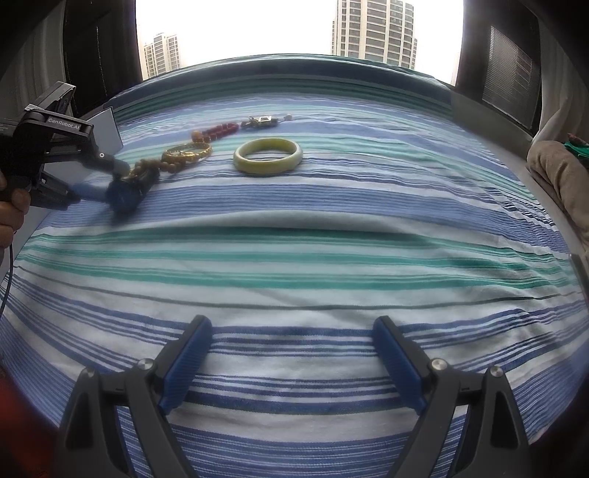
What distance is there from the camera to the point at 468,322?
0.362 feet

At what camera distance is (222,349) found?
0.108 m

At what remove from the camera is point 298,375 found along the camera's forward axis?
0.100 metres

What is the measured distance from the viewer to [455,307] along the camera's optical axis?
0.119m

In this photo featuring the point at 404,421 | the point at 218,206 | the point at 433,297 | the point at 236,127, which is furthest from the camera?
the point at 236,127

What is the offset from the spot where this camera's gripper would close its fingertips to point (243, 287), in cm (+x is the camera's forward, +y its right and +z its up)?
(0.4, -3.0, 1.6)

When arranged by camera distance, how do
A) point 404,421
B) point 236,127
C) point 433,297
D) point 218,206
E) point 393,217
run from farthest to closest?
point 236,127
point 218,206
point 393,217
point 433,297
point 404,421

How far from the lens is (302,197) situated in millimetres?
192

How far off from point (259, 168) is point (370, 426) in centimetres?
22.5

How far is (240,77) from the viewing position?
50.3 centimetres

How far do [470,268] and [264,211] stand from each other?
169 millimetres

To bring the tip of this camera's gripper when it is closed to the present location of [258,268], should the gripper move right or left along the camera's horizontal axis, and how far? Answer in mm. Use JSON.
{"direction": "left", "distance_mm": 22}

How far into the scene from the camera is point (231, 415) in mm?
85

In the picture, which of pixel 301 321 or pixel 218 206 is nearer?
pixel 301 321

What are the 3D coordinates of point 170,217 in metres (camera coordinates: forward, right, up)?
(0.179, -0.107, 0.032)

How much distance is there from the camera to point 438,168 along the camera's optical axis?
0.804ft

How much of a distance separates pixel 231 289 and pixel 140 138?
44.7 cm

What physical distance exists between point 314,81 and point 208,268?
631mm

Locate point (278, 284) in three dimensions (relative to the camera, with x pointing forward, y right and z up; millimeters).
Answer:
(135, -8, -18)

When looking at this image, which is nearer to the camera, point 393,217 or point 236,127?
point 393,217

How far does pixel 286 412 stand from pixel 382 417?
0.154 feet

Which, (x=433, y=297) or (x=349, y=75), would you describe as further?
(x=349, y=75)

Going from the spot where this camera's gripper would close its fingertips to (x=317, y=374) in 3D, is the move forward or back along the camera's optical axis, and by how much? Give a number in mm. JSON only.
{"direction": "back", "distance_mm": 29}

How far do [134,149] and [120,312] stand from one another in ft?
1.154

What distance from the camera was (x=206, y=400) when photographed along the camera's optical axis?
0.089 metres

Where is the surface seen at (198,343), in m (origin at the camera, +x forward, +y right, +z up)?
(0.092, -0.043, -0.041)

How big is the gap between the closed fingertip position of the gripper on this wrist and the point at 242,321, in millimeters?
30
